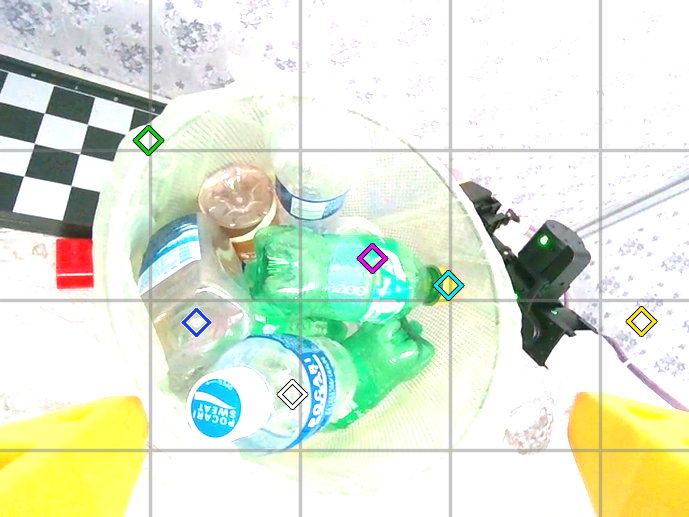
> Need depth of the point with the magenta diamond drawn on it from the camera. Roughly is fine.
0.28 m
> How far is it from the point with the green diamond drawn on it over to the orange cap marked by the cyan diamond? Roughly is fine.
0.23 m
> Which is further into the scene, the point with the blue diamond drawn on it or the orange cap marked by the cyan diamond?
the orange cap marked by the cyan diamond
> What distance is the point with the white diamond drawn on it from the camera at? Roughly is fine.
0.21 m
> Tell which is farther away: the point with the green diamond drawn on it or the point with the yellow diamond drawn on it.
the point with the yellow diamond drawn on it
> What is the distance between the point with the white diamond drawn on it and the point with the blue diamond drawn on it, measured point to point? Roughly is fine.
0.06 m
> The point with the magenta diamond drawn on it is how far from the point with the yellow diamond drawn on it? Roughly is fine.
0.76 m
